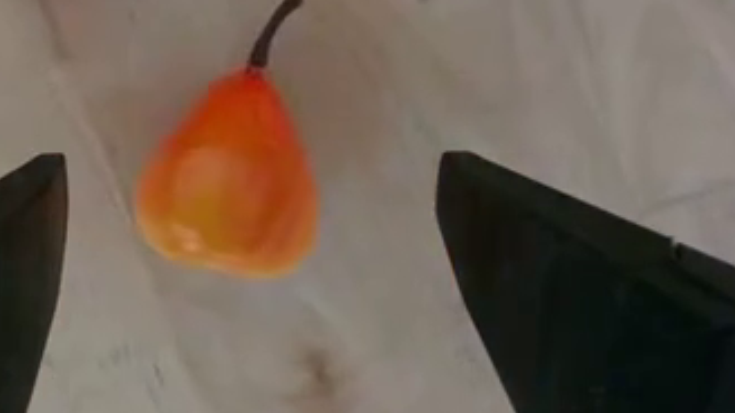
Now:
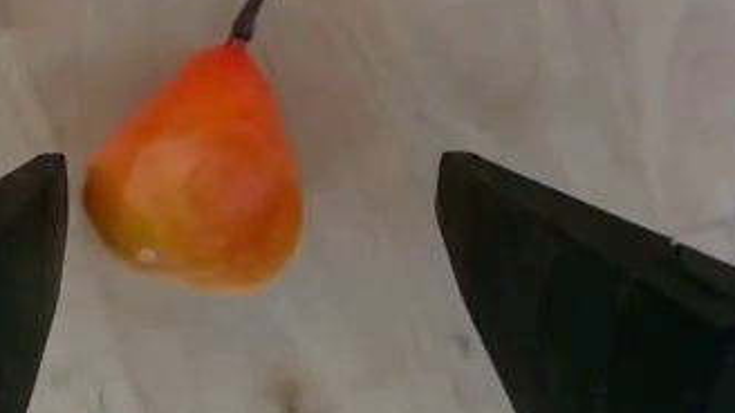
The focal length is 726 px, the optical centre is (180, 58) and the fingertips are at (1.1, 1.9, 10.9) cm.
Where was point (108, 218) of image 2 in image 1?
[156, 218]
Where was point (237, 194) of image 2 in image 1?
[259, 194]
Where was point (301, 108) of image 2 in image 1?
[313, 118]
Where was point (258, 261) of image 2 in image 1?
[282, 250]
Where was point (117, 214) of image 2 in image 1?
[163, 214]
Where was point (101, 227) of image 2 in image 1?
[151, 225]
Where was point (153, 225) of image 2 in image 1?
[192, 222]
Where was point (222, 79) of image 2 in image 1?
[243, 100]
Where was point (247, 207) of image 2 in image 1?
[269, 205]
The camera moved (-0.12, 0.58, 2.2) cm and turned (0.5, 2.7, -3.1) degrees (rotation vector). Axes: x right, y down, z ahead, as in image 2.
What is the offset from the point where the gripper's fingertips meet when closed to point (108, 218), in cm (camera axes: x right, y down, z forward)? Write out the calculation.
Match in image 1: (156, 218)
Lens distortion: small
Without the rotation = (156, 218) rotated by (-0.5, -2.7, 3.1) degrees = (113, 223)
Shift in x = 113 - 108 = 5 px, too small to triangulate
Depth by eye ≈ 10.5 cm
Right of the camera = (x - centre x) × depth / focal length = (108 - 180) × 10.5 / 726 = -1.0 cm
Down from the camera = (y - centre y) × depth / focal length = (218 - 58) × 10.5 / 726 = 2.3 cm
Offset = (right, down, depth) - fingertips = (-1.0, 2.3, 10.5) - (1.1, 1.9, 10.9) = (-2.1, 0.4, -0.4) cm
If I closed now, would that point be between the fingertips? maybe
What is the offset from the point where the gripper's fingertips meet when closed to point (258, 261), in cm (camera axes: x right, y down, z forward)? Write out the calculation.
Match in image 1: (282, 250)
Lens distortion: small
Without the rotation = (282, 250) rotated by (-0.5, -2.7, 3.1) degrees = (237, 260)
Shift in x = 237 - 258 = -21 px
Pixels from centre = 237 - 180 = 57 px
Depth = (focal length × move right - pixels from centre × move ahead) / shift = (726 × (-0.12) - 57 × 2.2) / (-21) = (-87.12 - 125.4) / (-21) = -212.52 / (-21) = 10.1 cm
Right of the camera = (x - centre x) × depth / focal length = (258 - 180) × 10.1 / 726 = 1.1 cm
Down from the camera = (y - centre y) × depth / focal length = (261 - 58) × 10.1 / 726 = 2.8 cm
Offset = (right, down, depth) - fingertips = (1.1, 2.8, 10.1) - (1.1, 1.9, 10.9) = (0.0, 0.9, -0.8) cm
If I closed now, would that point be between the fingertips? yes
